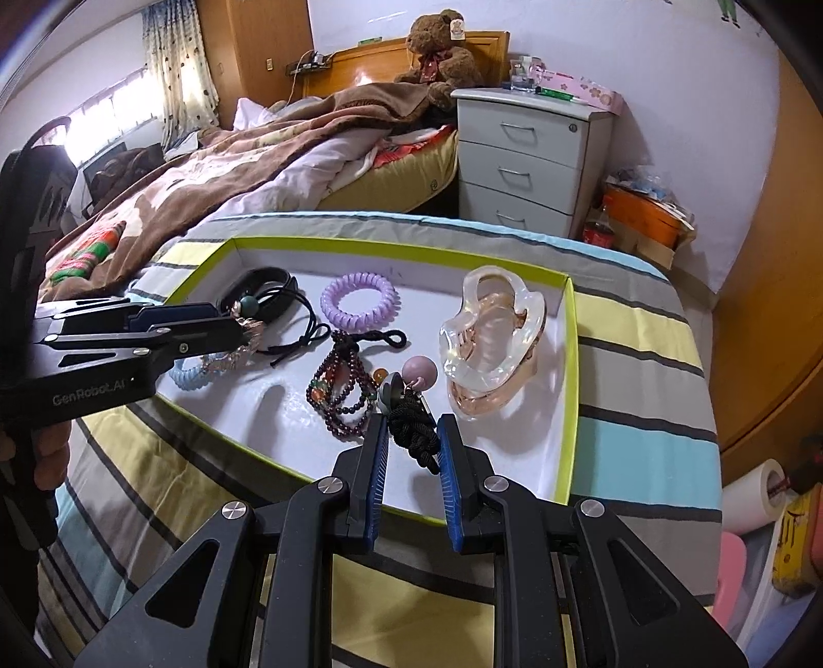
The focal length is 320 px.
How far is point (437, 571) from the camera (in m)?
0.108
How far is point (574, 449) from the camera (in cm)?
10.6
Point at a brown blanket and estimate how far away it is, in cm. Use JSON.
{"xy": [173, 198], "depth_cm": 58.0}
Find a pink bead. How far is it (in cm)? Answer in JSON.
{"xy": [418, 372], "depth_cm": 12.7}
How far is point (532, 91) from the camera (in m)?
0.686
